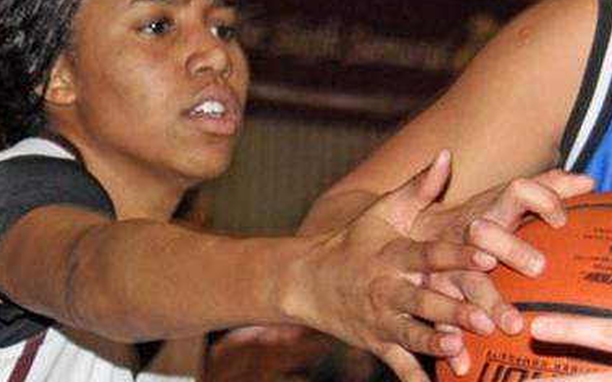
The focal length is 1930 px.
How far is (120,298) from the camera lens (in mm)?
2117

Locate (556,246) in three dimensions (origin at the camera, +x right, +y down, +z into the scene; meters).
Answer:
(0.26, 0.06, 1.98)

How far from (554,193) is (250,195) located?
21.3ft

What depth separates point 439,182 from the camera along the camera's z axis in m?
1.91

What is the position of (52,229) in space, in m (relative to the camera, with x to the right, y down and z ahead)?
(-0.30, 0.05, 2.32)

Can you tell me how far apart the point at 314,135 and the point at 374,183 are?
6.27 metres

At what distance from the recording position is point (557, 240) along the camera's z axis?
1.99 m

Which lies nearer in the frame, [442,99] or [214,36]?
[442,99]

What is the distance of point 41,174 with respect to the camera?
96.6 inches

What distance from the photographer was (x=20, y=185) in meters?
2.45

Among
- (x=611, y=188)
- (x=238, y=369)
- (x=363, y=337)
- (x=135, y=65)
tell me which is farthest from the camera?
(x=238, y=369)

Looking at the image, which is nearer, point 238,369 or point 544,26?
point 544,26

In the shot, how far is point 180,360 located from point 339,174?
5557mm

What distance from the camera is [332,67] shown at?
871 cm

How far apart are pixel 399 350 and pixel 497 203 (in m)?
0.18

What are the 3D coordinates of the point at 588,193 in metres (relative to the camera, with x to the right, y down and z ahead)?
(0.30, 0.00, 2.07)

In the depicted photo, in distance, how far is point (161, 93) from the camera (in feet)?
9.47

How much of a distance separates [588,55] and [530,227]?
0.42 m

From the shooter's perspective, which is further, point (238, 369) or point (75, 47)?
point (238, 369)

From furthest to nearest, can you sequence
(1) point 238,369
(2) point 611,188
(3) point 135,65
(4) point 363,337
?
(1) point 238,369, (3) point 135,65, (2) point 611,188, (4) point 363,337

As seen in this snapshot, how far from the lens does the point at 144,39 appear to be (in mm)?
2943

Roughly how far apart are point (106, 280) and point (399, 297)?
1.49 ft

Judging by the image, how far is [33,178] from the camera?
2446mm
